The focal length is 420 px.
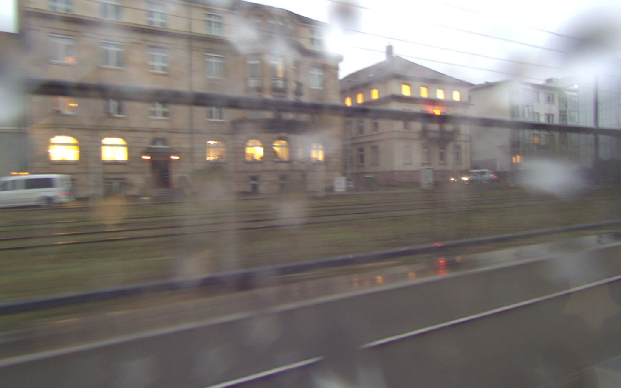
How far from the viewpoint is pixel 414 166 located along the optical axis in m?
50.2

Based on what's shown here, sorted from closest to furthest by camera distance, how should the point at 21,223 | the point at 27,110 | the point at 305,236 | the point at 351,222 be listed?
the point at 305,236 → the point at 351,222 → the point at 21,223 → the point at 27,110

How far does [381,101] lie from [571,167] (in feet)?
155

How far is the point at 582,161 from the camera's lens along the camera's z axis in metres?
3.91

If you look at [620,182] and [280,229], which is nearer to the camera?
[620,182]

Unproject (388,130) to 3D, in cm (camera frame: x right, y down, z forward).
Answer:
(905, -712, 4855)

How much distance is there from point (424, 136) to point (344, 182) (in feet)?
49.2

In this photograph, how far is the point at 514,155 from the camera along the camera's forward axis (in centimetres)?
331

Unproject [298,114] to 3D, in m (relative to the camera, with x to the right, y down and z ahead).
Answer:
(-1.16, -7.57, 41.15)

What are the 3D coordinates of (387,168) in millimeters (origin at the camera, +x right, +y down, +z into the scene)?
(8987, -2868, 49017)

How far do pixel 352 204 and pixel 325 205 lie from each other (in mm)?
860

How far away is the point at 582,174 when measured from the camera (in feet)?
12.7

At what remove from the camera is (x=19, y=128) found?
30.1 m

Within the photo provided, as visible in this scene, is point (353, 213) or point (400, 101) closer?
point (353, 213)

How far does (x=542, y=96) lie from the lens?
208 feet

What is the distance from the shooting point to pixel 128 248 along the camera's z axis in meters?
5.64

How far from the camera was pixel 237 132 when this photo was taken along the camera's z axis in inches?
84.3

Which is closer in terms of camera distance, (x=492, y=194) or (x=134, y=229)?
(x=492, y=194)

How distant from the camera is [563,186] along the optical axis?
12.0ft

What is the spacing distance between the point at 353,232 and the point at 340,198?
1053 cm

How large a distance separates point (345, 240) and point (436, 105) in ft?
163

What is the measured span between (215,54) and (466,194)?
2250mm

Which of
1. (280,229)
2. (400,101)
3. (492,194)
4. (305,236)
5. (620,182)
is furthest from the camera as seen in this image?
(400,101)
